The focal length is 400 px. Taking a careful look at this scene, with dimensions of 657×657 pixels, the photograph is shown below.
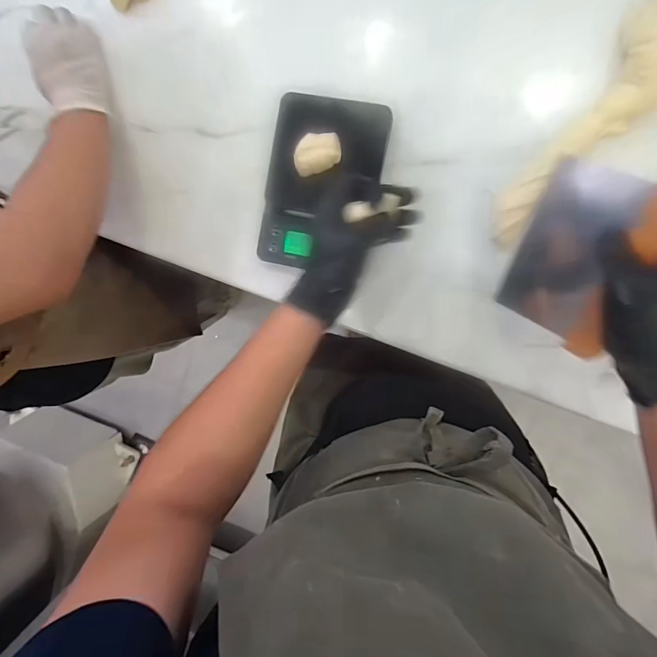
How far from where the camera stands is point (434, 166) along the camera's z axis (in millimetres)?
447

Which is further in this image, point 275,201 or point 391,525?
point 275,201

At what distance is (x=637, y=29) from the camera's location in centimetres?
38.7

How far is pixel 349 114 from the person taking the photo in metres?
0.425

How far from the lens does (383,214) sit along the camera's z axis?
378mm

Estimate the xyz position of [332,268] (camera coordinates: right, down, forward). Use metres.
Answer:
(0.004, -0.058, 0.375)

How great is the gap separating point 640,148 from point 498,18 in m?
0.213

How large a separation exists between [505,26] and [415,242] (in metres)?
0.263

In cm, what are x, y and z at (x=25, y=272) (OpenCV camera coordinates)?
(-28.2, -5.2, 35.9)

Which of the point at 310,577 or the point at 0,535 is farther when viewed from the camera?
the point at 0,535

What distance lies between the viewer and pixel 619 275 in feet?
0.963

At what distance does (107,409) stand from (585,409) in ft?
4.418

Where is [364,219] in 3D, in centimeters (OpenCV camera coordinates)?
(3.3, -10.2, 36.4)

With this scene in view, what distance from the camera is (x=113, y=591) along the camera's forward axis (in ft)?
0.819

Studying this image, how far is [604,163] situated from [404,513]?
41.3cm

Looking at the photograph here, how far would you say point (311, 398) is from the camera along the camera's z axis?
22.88 inches

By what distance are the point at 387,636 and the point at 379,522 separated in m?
0.083

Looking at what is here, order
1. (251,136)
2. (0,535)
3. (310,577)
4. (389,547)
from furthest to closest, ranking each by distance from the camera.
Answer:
(0,535), (251,136), (389,547), (310,577)

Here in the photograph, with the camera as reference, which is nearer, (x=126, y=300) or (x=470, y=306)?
(x=470, y=306)

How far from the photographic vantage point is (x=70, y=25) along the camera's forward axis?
1.451 ft

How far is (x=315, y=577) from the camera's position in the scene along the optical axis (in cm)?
23.3

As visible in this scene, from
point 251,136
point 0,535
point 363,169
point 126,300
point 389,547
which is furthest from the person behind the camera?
point 0,535

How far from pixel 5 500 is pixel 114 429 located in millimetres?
323
